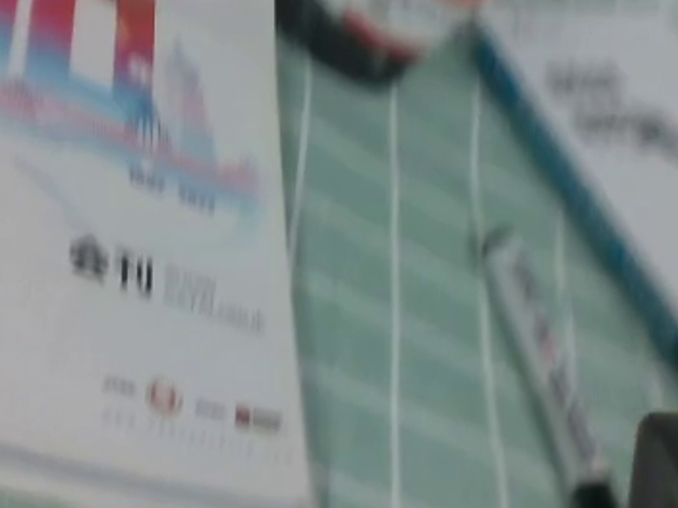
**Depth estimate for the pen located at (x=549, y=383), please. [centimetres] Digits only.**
47.1

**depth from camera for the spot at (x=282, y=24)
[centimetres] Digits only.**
51.0

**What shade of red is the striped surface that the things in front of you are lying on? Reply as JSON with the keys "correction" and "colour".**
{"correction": "the surface is not red", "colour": "green with white lines"}

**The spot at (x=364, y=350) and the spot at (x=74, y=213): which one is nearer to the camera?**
spot at (x=74, y=213)

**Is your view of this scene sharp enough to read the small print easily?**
No, it's too blurry.

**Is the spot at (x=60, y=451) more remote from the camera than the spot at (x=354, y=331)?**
no

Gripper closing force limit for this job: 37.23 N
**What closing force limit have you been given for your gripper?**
37.23 N

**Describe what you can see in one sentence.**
A blurry close view shows a white printed booklet or sheet with red and blue artwork, a pale marker-like pen and a white item with a blue edge, all on a green surface with white lines.

